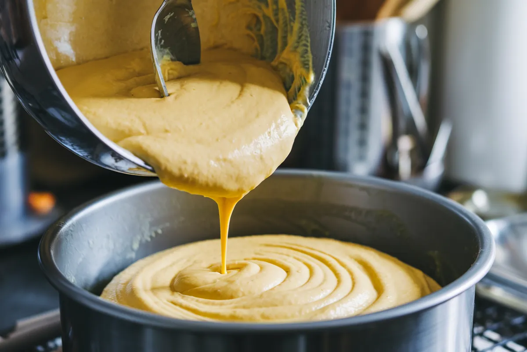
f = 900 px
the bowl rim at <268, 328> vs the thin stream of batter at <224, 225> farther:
The thin stream of batter
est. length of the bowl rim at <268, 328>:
20.1 cm
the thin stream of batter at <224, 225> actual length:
4.2 cm
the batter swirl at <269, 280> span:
18.4 cm
